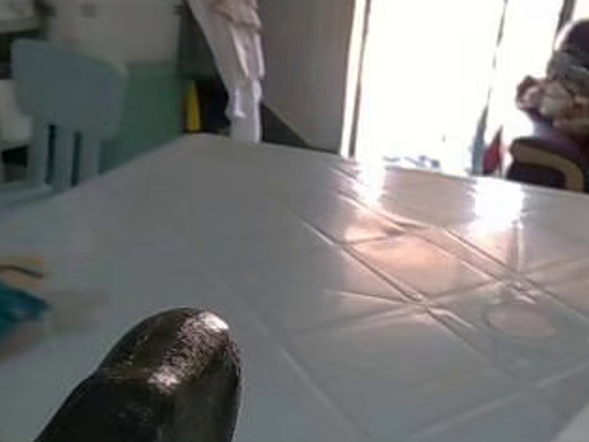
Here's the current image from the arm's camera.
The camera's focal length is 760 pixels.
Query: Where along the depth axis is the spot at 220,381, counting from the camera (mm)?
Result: 94
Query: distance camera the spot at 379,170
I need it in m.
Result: 0.854
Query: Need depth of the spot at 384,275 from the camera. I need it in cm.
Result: 55.3
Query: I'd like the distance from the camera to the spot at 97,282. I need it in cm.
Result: 49.5
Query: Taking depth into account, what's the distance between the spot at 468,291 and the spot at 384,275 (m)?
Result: 0.062
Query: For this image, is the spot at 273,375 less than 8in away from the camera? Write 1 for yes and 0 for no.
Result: 0
